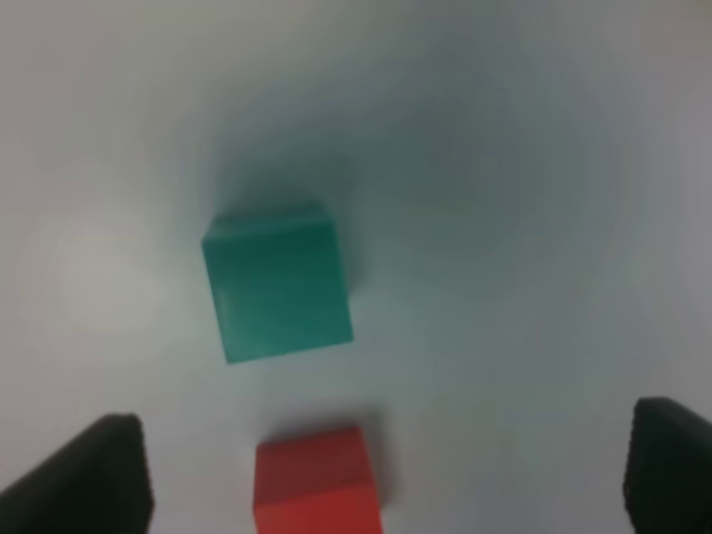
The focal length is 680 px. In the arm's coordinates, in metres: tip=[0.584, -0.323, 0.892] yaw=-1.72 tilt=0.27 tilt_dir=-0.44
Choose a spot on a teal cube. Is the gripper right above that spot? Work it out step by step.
Teal cube: at (275, 275)
Going straight down, the gripper lands at: (334, 325)
Offset right in the picture ~ -0.018 m
Offset up in the picture ~ 0.016 m
Picture right, in the arm's axes = (cos(yaw), sin(yaw)) = (cos(-1.72), sin(-1.72)) = (-0.149, -0.989)
Picture up, in the arm's axes = (-sin(yaw), cos(yaw)) = (0.989, -0.149)
Move = offset right * picture right + offset up * picture up = -0.018 * (-0.149, -0.989) + 0.016 * (0.989, -0.149) = (0.019, 0.015) m
Goal = tip + move = (0.584, -0.323) + (0.019, 0.015) = (0.603, -0.308) m
Distance to move = sqrt(0.019**2 + 0.015**2) = 0.024 m
Lined up (within 0.02 m)? 0.024 >= 0.02, so no
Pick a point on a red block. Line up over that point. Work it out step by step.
Red block: at (315, 486)
Going straight down, the gripper lands at: (334, 325)
Offset right in the picture ~ -0.005 m
Offset up in the picture ~ -0.058 m
Picture right, in the arm's axes = (cos(yaw), sin(yaw)) = (cos(-1.72), sin(-1.72)) = (-0.149, -0.989)
Picture up, in the arm's axes = (-sin(yaw), cos(yaw)) = (0.989, -0.149)
Move = offset right * picture right + offset up * picture up = -0.005 * (-0.149, -0.989) + (-0.058) * (0.989, -0.149) = (-0.057, 0.014) m
Goal = tip + move = (0.584, -0.323) + (-0.057, 0.014) = (0.527, -0.309) m
Distance to move = sqrt((-0.057)**2 + 0.014**2) = 0.059 m
Already lined up (within 0.02 m)? 0.059 >= 0.02, so no
